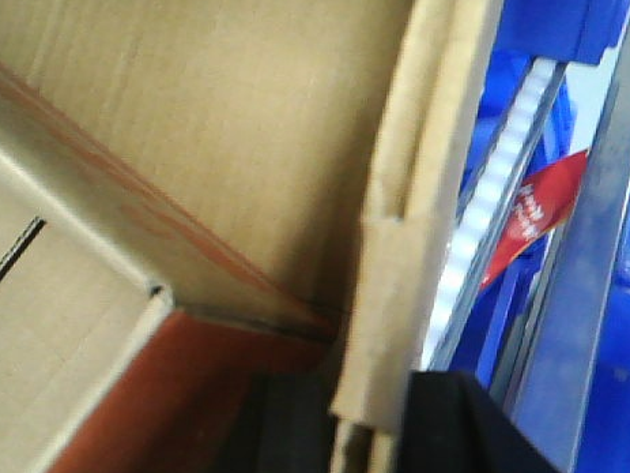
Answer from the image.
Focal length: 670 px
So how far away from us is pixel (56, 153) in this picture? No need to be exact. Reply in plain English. The estimated depth of pixel (56, 153) from the camera is 8 inches.
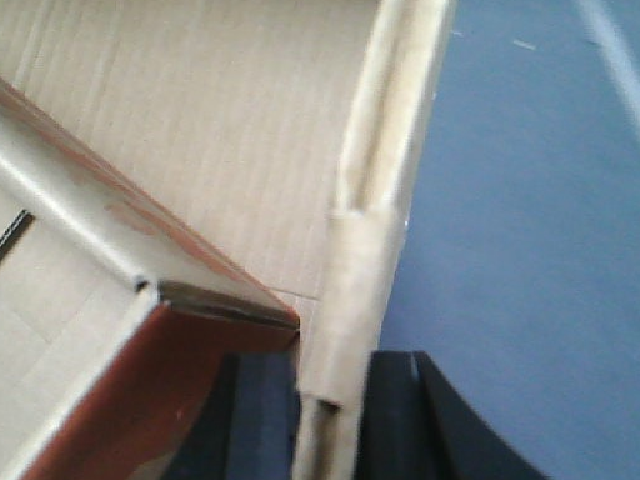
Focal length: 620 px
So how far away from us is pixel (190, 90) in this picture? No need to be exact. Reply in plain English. The estimated depth of pixel (190, 90) from the camera is 12 inches.
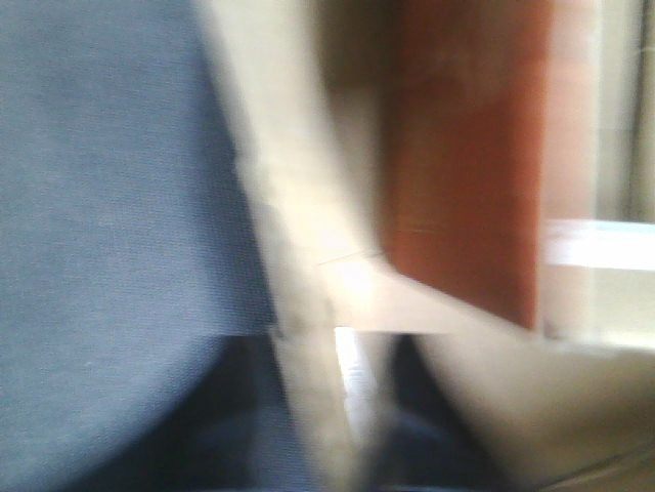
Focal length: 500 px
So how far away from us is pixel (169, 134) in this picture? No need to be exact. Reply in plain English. The estimated depth of pixel (169, 134) from the camera is 9 inches.
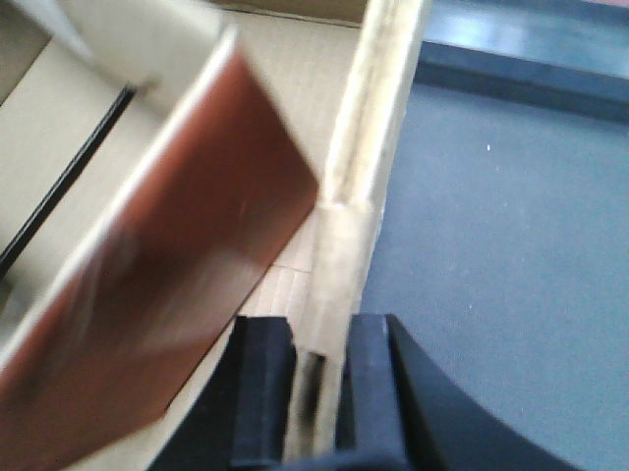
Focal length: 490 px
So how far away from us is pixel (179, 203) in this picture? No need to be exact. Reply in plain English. The estimated depth of pixel (179, 203) from the camera is 5 inches.
